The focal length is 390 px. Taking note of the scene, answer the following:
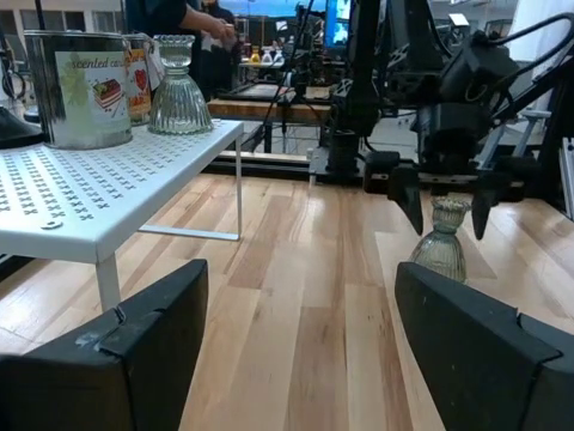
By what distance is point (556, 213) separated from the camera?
657 mm

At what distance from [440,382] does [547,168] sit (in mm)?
786

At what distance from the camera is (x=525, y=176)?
1.446 ft

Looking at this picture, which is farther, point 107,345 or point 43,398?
point 107,345

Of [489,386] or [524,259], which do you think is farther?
[524,259]

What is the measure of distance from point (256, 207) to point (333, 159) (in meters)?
0.206

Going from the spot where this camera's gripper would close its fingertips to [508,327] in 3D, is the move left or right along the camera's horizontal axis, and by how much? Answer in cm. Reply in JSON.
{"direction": "right", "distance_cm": 3.4}

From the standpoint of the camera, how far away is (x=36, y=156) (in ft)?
1.030

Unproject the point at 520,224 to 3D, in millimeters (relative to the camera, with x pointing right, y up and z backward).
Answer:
(359, -14, -606)

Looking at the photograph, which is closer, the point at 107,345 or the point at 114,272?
the point at 107,345

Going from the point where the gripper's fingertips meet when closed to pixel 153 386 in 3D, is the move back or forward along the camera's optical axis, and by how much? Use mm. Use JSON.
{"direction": "back", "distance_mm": 41}

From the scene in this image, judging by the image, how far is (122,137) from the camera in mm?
358

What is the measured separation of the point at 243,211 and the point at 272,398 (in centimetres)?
35.0

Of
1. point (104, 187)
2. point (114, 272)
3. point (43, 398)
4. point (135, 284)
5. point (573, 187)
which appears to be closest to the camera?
point (43, 398)

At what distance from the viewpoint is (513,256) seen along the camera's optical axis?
50.9cm

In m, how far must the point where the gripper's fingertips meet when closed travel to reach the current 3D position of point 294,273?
0.333

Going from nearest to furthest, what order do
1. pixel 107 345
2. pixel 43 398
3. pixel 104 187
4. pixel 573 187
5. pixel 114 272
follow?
pixel 43 398
pixel 107 345
pixel 114 272
pixel 104 187
pixel 573 187

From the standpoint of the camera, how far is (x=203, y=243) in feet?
1.616

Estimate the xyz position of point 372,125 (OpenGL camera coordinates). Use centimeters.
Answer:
(15.2, 16.2, -70.2)

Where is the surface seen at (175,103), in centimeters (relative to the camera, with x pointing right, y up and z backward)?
(-11.4, 11.4, -39.0)

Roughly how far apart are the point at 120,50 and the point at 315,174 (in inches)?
17.73

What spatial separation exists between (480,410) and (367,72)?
2.139 ft

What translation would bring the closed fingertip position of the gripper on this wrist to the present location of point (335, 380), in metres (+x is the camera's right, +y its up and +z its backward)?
(0.032, -0.108, -0.192)

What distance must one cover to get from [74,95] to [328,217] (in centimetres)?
38.0

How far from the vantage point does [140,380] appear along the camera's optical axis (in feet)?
0.206

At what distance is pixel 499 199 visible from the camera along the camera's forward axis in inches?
17.26

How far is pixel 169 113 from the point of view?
15.33 inches
